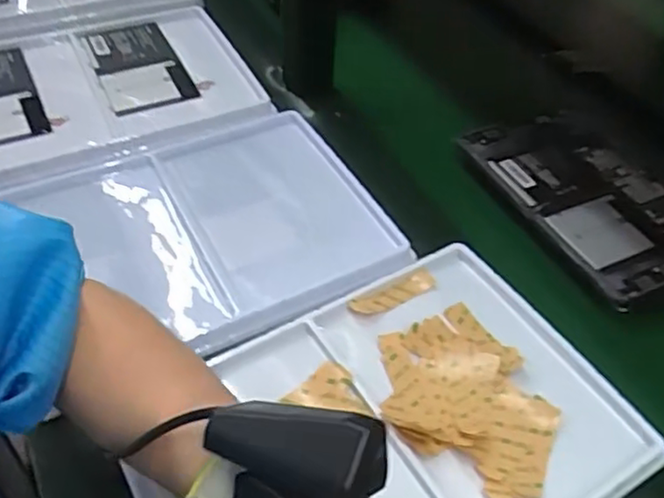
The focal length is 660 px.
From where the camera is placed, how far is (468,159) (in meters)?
0.68

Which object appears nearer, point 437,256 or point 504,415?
point 504,415

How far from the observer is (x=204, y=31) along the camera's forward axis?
0.84 m

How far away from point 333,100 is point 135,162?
0.24 metres

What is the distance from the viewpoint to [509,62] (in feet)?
3.35

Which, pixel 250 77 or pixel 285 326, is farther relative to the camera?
pixel 250 77

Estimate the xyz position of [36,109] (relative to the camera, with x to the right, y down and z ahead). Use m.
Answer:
(-0.311, -0.147, 0.726)

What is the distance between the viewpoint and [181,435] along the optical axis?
0.996ft

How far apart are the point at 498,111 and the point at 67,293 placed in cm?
55.7

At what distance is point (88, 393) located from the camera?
34.9 centimetres

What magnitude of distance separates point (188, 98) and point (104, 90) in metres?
0.09

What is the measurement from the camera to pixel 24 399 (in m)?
0.35

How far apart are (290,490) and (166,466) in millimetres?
93

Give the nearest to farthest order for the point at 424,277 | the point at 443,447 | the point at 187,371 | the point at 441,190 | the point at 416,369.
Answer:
the point at 187,371, the point at 443,447, the point at 416,369, the point at 424,277, the point at 441,190

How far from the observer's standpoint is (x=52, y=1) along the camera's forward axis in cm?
87.7

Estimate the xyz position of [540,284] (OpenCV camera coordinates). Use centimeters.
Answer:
(19.7, 3.4, 60.9)

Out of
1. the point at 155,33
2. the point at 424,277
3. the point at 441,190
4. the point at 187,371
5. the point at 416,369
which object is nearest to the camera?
the point at 187,371

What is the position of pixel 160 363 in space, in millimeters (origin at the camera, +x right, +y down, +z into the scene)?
(-88, 60, 348)

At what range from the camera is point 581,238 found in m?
0.61

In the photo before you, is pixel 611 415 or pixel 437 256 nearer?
pixel 611 415

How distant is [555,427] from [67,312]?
0.33 metres

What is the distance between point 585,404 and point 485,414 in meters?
0.07

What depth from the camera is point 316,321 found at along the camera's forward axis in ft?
1.75
